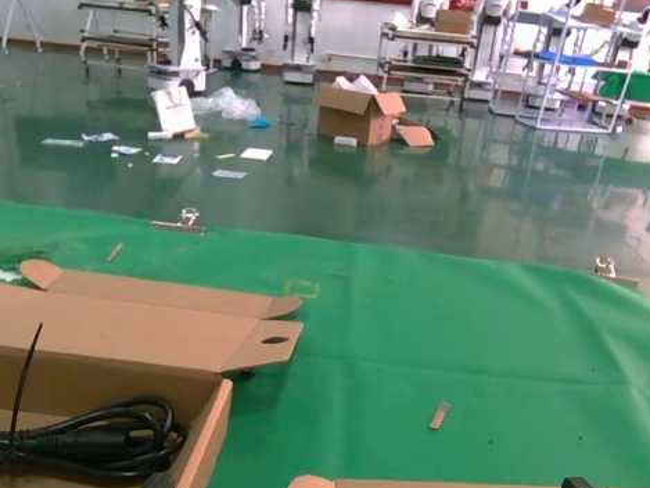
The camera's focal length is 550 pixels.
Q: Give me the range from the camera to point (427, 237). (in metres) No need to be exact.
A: 2.8
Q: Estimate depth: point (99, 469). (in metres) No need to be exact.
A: 0.3
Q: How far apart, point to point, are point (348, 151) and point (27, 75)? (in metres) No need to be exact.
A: 3.4
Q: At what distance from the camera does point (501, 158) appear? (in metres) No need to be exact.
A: 4.3
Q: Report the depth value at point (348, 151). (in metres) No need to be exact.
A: 4.1
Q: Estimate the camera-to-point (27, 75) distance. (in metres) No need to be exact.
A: 5.3
